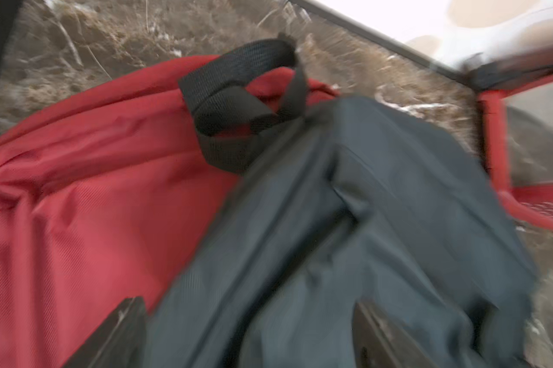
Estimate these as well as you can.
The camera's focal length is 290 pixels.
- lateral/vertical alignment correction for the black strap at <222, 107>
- left by 0.7 inches / up by 0.7 inches
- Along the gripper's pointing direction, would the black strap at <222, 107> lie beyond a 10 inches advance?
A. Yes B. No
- B. No
